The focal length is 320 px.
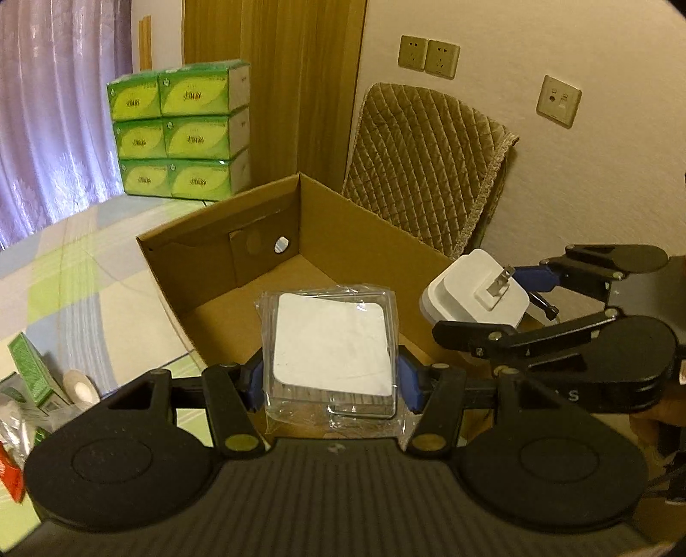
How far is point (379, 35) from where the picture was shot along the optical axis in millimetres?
680

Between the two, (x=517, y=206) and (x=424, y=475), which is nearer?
(x=424, y=475)

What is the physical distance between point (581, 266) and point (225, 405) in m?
0.20

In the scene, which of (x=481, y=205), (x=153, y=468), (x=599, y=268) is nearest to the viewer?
(x=153, y=468)

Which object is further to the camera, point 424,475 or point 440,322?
point 440,322

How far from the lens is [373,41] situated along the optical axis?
703 millimetres

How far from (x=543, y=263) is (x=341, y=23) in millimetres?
806

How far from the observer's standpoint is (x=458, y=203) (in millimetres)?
660

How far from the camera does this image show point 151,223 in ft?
1.61

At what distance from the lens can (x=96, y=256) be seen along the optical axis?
1.366ft

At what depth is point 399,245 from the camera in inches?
12.23

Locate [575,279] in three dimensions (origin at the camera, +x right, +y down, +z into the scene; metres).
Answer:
(0.152, 0.004, 0.163)

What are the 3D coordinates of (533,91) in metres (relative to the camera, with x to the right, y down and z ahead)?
(0.400, -0.372, 0.482)

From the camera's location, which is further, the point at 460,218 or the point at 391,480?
the point at 460,218

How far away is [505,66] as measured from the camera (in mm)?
499

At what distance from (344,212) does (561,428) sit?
315 millimetres

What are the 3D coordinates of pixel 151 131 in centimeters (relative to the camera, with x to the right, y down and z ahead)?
(-32.9, -25.4, 45.9)

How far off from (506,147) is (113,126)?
765 millimetres

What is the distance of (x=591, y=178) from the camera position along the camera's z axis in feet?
1.54

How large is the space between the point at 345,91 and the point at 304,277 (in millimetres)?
651

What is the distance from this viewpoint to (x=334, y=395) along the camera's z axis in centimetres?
12.2

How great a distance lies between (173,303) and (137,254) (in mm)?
164

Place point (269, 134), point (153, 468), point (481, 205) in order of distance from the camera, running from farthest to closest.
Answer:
point (269, 134) > point (481, 205) > point (153, 468)
